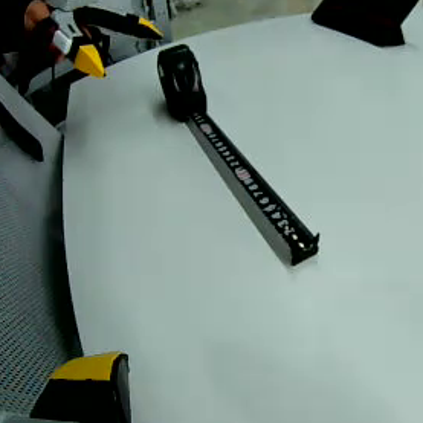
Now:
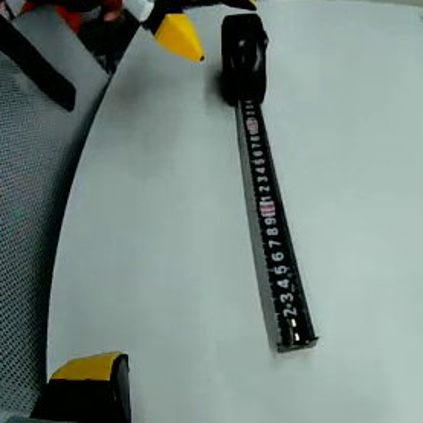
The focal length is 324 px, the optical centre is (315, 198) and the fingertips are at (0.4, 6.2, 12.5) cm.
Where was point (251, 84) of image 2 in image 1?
[194, 102]
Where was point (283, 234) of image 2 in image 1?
[279, 206]
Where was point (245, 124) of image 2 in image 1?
[200, 129]
